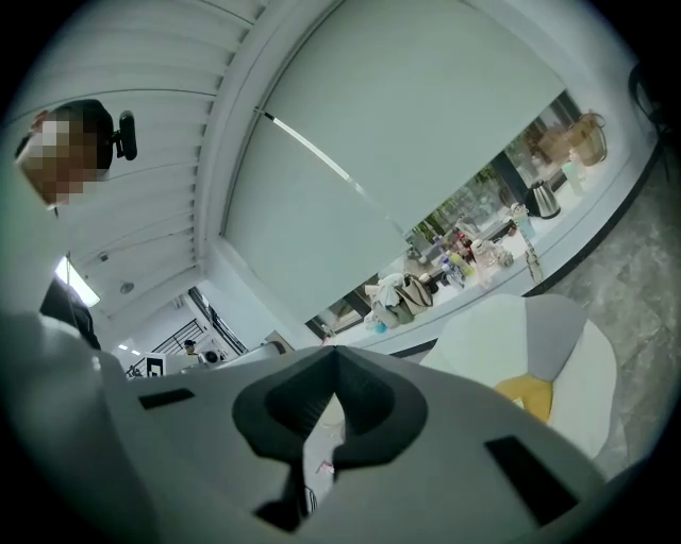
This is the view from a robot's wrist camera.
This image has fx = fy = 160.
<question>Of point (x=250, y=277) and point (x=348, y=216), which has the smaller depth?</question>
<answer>point (x=348, y=216)</answer>
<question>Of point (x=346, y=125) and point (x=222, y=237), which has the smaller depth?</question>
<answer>point (x=346, y=125)</answer>
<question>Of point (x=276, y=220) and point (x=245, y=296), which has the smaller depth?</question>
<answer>point (x=276, y=220)</answer>
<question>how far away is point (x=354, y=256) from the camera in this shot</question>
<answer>1.34 m</answer>
